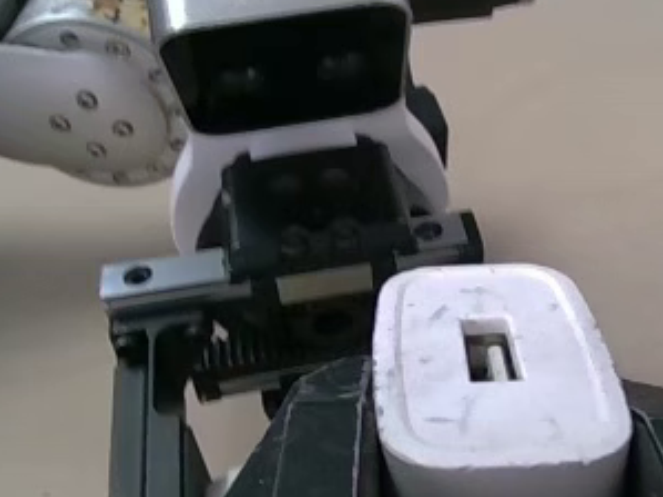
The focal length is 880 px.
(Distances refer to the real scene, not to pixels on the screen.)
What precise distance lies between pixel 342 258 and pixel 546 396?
0.296 ft

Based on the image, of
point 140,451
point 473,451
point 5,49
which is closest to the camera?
point 473,451

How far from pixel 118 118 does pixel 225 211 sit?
0.097m

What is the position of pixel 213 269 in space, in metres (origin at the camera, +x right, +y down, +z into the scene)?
(-0.022, 0.004, 0.166)

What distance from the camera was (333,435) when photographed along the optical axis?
76 millimetres

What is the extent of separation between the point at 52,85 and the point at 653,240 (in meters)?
0.196

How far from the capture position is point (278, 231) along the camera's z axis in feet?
0.551

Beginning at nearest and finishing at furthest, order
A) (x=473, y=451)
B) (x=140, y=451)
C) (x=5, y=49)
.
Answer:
1. (x=473, y=451)
2. (x=140, y=451)
3. (x=5, y=49)

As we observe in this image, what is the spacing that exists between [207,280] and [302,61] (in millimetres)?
44

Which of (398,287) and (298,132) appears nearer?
(398,287)

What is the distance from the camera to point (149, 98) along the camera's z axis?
0.862 ft

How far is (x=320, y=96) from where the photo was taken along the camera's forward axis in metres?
0.164

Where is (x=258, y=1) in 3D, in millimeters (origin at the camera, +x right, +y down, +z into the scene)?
(-11, -37, 135)

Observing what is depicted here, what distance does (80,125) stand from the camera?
0.877 feet

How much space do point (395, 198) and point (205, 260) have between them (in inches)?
1.53

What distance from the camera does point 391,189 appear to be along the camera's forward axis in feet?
0.571

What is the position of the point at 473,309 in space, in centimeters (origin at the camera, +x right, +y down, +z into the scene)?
(1.4, 0.6, 8.6)

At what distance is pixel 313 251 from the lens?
0.165 m

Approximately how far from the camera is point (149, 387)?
0.161 meters

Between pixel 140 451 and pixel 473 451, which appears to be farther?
pixel 140 451

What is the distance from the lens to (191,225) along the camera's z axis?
195 millimetres
